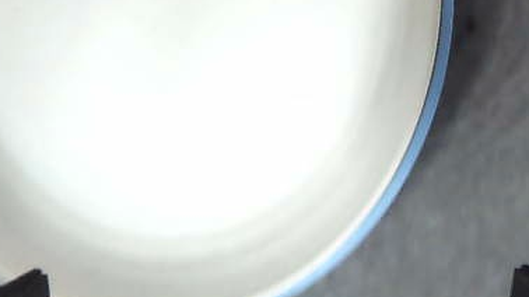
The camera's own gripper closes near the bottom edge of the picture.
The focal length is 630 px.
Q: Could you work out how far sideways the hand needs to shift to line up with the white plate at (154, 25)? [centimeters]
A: 4.5 centimeters left
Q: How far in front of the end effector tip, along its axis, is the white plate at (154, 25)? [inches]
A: around 4.7 inches
